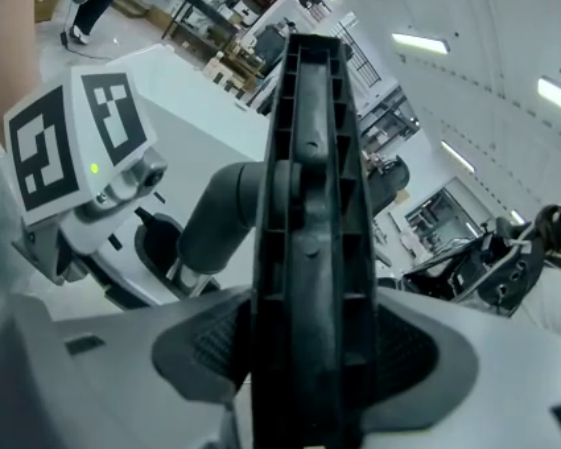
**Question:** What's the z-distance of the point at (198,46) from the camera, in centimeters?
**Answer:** roughly 259.8 cm

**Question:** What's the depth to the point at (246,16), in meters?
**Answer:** roughly 2.644 m

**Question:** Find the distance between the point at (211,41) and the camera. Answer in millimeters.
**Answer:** roughly 2537 mm

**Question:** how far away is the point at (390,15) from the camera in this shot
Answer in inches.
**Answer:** roughly 72.4 in

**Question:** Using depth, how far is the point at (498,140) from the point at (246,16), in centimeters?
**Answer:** roughly 525.4 cm

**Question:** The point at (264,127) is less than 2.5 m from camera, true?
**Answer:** yes

